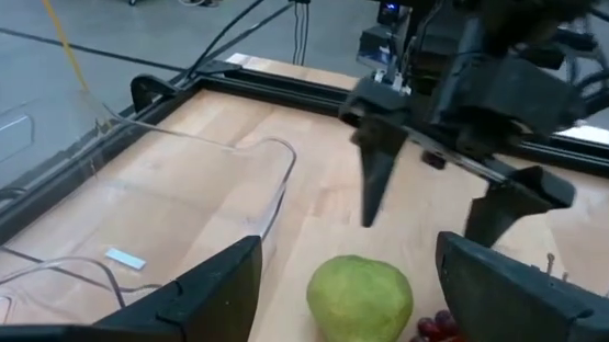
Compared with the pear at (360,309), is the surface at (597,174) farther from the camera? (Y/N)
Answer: Y
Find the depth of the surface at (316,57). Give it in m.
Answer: Looks like 3.092 metres.
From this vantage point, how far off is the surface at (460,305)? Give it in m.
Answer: The camera is 0.089 metres from the surface at (460,305).
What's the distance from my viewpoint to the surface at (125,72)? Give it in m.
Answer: 2.520 metres.
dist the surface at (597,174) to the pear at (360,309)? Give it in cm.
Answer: 48.7 centimetres or so.
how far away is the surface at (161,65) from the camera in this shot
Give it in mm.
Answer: About 2647 millimetres from the camera.
